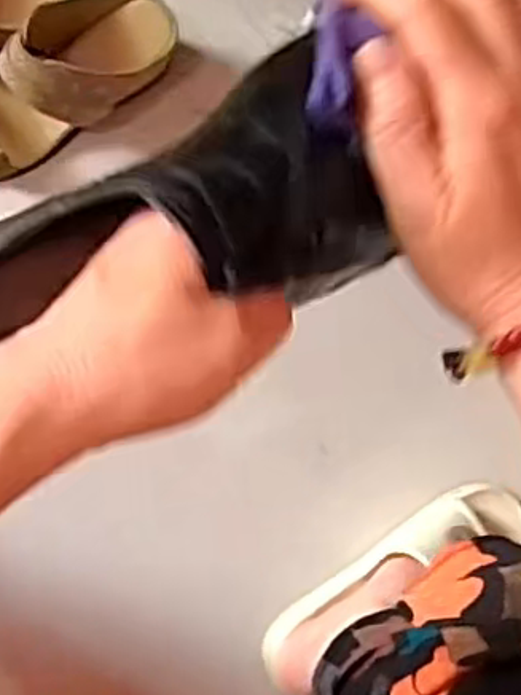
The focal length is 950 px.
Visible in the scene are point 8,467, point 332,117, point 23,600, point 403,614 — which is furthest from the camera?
point 23,600

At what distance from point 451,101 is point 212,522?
53.8 cm

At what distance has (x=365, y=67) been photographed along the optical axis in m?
0.357

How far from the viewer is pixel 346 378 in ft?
2.744

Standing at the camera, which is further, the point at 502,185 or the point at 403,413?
the point at 403,413

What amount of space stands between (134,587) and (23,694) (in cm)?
13.1

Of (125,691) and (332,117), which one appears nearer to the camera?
(332,117)

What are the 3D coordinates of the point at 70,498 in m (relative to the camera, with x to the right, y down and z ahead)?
(-0.164, 0.130, 0.806)

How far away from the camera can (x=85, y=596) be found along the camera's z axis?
0.797 meters

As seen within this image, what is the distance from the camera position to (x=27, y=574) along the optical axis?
78.7 centimetres

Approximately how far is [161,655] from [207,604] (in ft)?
0.196

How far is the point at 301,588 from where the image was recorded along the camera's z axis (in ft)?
2.691

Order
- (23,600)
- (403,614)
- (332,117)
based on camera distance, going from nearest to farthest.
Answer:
(332,117) → (403,614) → (23,600)

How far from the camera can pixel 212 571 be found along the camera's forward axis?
82.1cm

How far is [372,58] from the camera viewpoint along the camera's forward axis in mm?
356

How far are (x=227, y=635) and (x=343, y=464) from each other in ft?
0.588

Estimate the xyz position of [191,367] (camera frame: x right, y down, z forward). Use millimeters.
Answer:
(-22, 7, 298)

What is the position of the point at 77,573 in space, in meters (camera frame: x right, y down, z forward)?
(-0.158, 0.195, 0.798)

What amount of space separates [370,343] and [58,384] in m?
0.560

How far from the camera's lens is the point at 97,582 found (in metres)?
0.802

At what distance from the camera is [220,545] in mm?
826

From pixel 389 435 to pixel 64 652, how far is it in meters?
0.335

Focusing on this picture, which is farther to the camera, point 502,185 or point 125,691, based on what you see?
point 125,691
